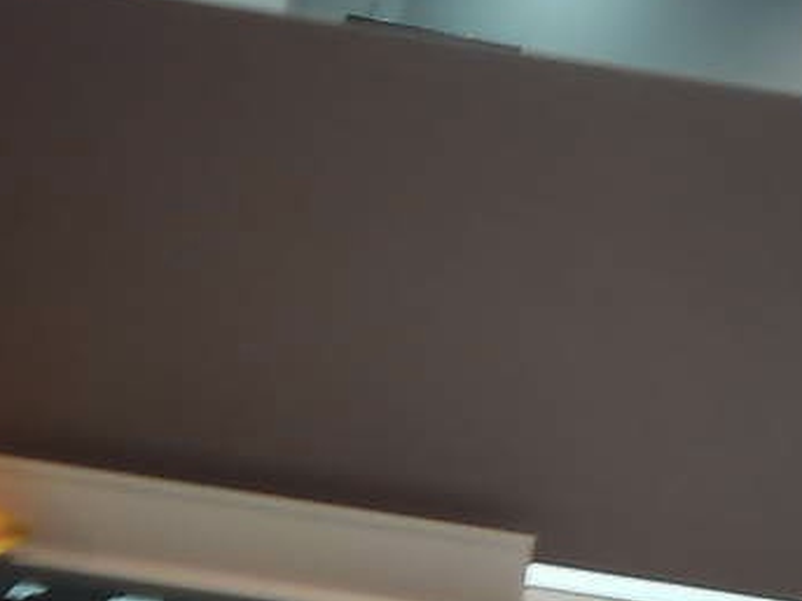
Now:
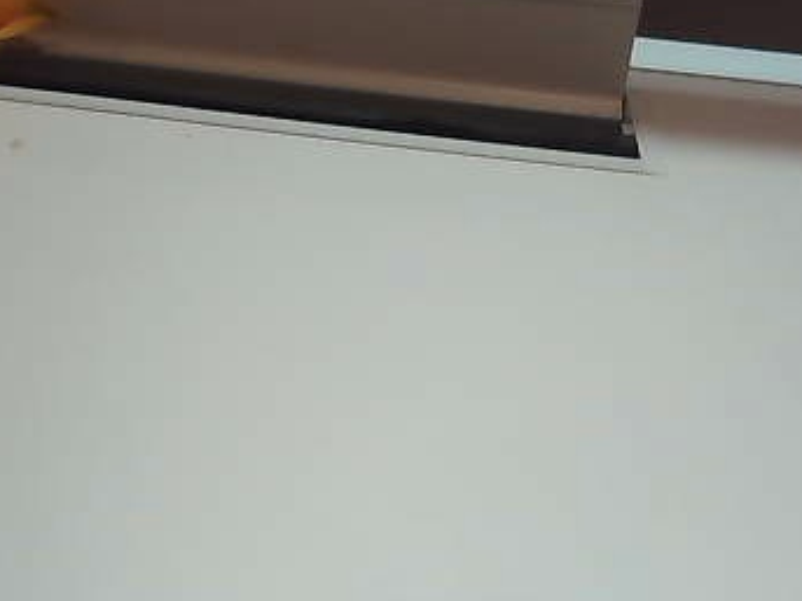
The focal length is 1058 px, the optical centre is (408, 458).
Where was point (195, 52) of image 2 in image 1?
[149, 565]
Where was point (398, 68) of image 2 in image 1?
[326, 585]
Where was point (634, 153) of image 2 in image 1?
out of view
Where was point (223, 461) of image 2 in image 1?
out of view
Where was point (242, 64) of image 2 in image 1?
[190, 576]
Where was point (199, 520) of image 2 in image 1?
out of view
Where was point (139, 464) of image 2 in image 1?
out of view
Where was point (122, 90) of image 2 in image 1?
out of view
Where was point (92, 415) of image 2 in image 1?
out of view
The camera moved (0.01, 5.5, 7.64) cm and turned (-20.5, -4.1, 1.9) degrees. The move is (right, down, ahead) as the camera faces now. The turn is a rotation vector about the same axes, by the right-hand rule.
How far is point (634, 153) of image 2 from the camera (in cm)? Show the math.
Match in image 1: out of view, so can't triangulate
Depth: about 52.7 cm
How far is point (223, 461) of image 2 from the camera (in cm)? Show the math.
Match in image 1: out of view, so can't triangulate
Depth: about 31.5 cm
